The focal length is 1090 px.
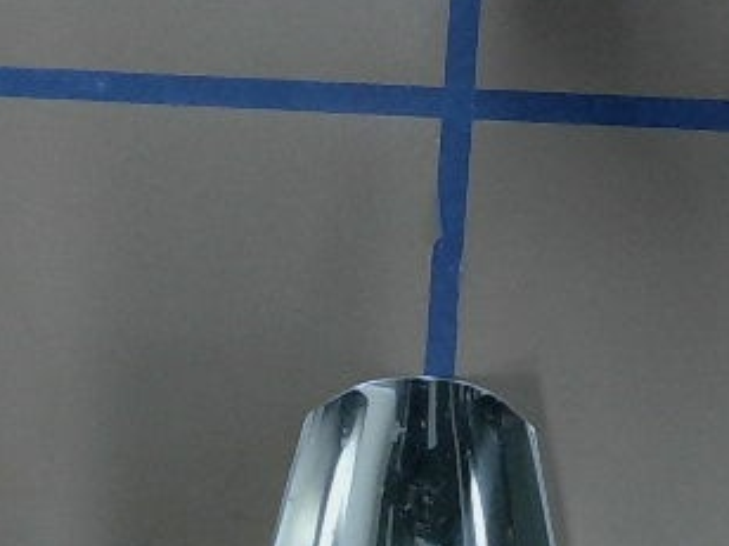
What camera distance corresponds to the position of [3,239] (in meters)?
0.38

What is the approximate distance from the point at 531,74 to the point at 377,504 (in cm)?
14.6

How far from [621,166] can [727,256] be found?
0.146 ft

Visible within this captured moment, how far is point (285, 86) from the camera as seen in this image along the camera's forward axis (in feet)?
1.20

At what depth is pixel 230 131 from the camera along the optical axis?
36.9 cm

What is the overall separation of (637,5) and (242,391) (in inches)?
7.04

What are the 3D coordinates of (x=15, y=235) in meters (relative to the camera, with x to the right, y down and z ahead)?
(-0.116, -0.012, 0.377)

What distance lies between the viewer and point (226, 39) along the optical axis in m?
0.37

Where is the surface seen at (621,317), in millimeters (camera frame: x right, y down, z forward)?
(82, 14, 345)

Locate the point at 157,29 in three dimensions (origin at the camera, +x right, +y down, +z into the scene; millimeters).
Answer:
(-68, -80, 375)

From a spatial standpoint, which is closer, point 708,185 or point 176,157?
point 708,185

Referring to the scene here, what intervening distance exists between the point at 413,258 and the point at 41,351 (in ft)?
0.42

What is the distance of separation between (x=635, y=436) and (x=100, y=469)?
0.17 m

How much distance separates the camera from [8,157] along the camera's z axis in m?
0.38

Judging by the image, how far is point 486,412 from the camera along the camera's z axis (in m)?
0.34

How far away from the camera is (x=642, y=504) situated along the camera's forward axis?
0.34m

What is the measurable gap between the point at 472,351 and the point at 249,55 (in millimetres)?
122

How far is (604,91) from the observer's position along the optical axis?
35.2 centimetres

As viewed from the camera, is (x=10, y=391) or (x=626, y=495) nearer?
(x=626, y=495)

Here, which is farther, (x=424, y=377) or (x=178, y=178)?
(x=178, y=178)

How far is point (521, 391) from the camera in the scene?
34.8 centimetres
